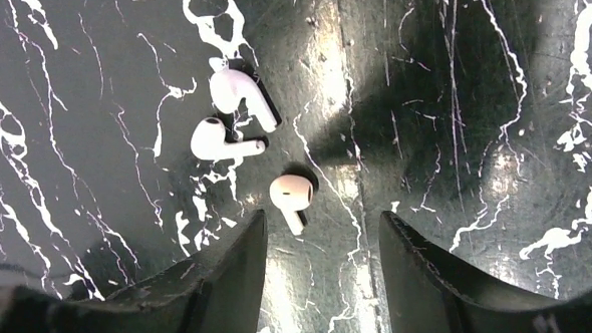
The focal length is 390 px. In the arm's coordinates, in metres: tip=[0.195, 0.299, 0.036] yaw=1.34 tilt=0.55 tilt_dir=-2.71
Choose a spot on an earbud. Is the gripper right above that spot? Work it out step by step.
Earbud: pixel (231, 85)
Spot straight below the gripper: (341, 190)
Offset right in the image ~ -0.042 m
Offset up in the image ~ 0.046 m
Image right, in the arm's axes = (cos(yaw), sin(yaw)) = (cos(1.34), sin(1.34)) = (0.229, 0.973)
Image up, in the arm's axes = (-sin(yaw), cos(yaw)) = (-0.973, 0.229)
Move = offset right * image right + offset up * image up = -0.042 * (0.229, 0.973) + 0.046 * (-0.973, 0.229) = (-0.054, -0.030) m
Target = tip + move = (0.195, 0.299) + (-0.054, -0.030) = (0.141, 0.269) m
Length of the move = sqrt((-0.054)**2 + (-0.030)**2) = 0.062 m
Lined up (within 0.02 m)? 0.062 >= 0.02, so no
